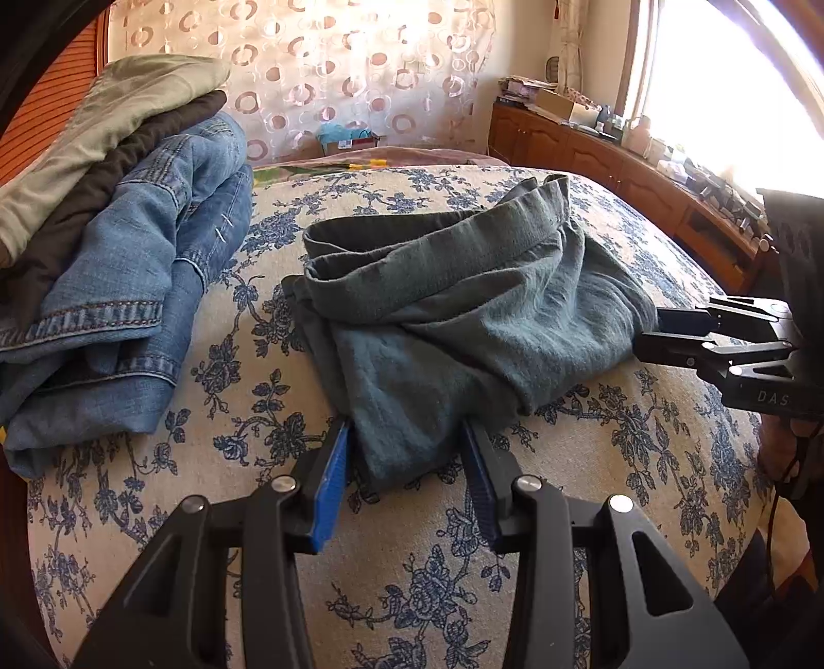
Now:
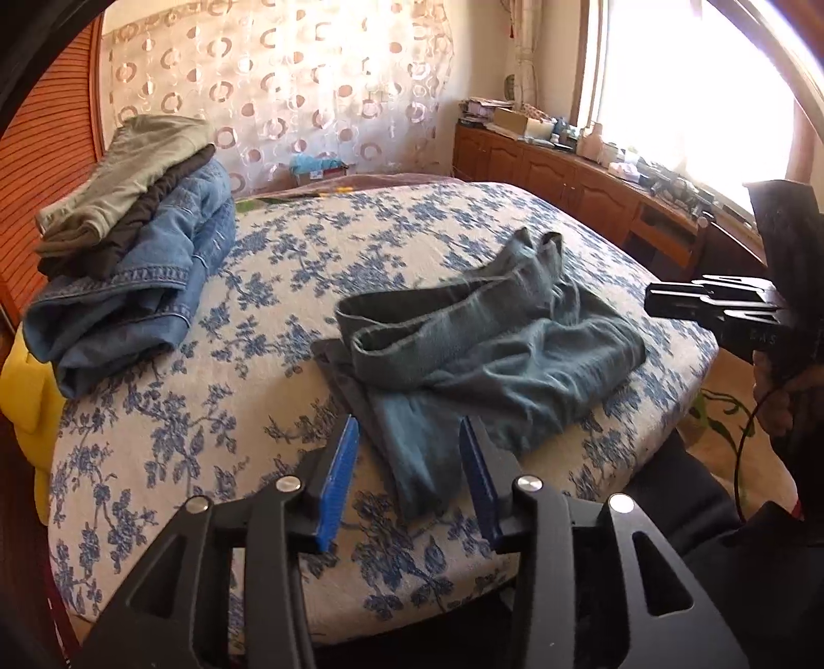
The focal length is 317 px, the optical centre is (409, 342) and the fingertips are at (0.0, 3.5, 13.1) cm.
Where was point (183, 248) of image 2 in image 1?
[153, 260]
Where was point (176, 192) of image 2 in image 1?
[153, 157]
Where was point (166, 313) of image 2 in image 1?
[132, 372]
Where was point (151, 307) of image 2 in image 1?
[105, 369]
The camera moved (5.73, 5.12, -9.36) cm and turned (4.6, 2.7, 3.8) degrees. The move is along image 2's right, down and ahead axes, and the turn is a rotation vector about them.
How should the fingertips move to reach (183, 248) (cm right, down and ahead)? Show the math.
Match in image 1: (153, 260)
Lens distortion: too large to triangulate
Depth ≈ 18.8 cm
Right of the camera ≈ -17.2 cm
Down from the camera ≈ -7.1 cm
Offset = (right, down, depth) - fingertips = (-17.2, -7.1, 18.8) - (0.0, 3.5, 13.1) = (-17.2, -10.6, 5.7) cm
Between the fingers? no
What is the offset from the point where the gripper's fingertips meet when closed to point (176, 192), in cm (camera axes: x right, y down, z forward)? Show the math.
Match in image 1: (153, 157)
Lens distortion: too large to triangulate
Depth ≈ 19.7 cm
Right of the camera ≈ -20.3 cm
Down from the camera ≈ -13.1 cm
Offset = (right, down, depth) - fingertips = (-20.3, -13.1, 19.7) - (0.0, 3.5, 13.1) = (-20.3, -16.6, 6.6) cm
Between the fingers? no
